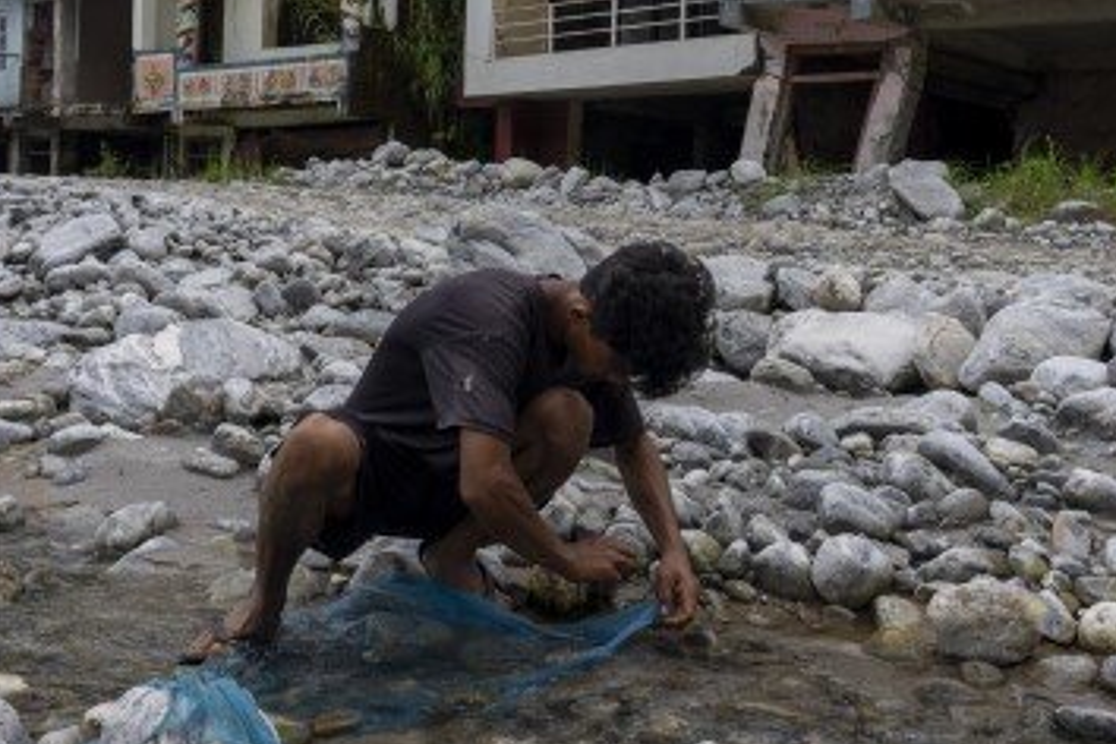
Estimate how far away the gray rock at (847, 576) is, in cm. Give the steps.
Opposite edges: (810, 571), (895, 571)
Actual size ≈ 21.1 cm
Size in pixels = 895 - 810 = 85 px
Focal length ≈ 1390 px
Distance from the camera = focal length * actual size / size in pixels = 1390 * 21.1 / 85 = 345.0 cm
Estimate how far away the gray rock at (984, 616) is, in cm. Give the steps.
Opposite edges: (926, 621), (1042, 621)
Actual size ≈ 26.3 cm
Size in pixels = 1042 - 926 = 116 px
Distance from the camera = focal length * actual size / size in pixels = 1390 * 26.3 / 116 = 315.1 cm
